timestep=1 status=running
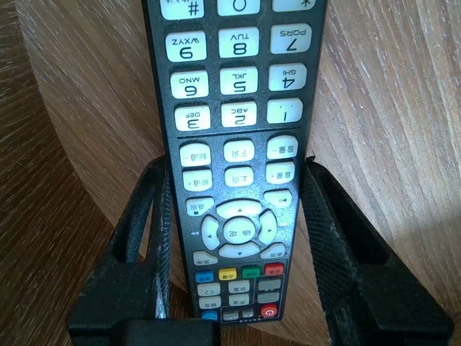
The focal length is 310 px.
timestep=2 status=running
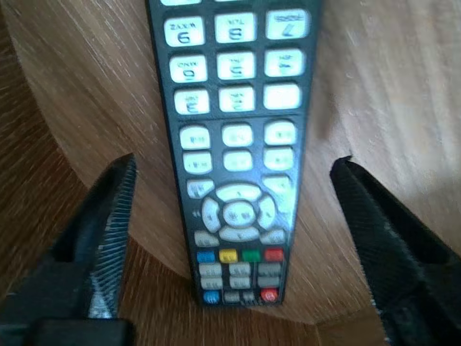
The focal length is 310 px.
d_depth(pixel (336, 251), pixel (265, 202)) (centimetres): 5.1
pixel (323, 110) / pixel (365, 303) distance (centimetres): 13.1
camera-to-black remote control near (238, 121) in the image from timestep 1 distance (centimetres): 9.1
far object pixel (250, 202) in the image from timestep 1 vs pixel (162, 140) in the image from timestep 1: pixel (162, 140) in the image from timestep 1
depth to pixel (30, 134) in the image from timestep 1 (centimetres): 11.3
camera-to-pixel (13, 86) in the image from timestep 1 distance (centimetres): 10.6
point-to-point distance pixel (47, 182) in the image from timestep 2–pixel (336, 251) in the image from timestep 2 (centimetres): 14.5
